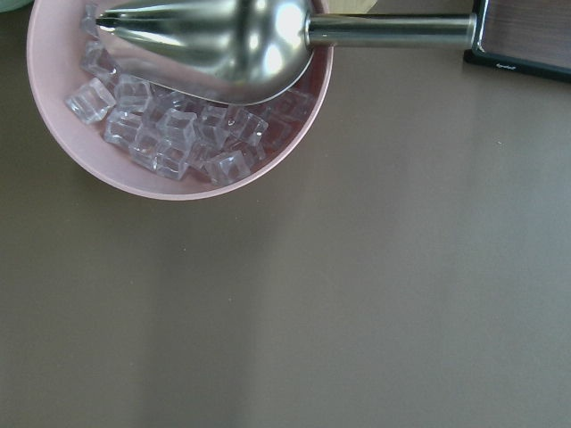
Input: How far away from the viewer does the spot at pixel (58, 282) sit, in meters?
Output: Approx. 0.358 meters.
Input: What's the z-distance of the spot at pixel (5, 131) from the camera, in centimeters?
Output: Approx. 36.3 centimeters.
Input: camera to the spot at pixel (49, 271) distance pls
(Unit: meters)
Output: Approx. 0.358 meters.
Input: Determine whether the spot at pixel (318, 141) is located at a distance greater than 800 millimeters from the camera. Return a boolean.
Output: False
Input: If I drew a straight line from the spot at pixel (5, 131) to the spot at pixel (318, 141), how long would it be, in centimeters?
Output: Approx. 27.6 centimeters.
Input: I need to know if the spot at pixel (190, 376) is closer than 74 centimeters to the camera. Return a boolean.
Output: True
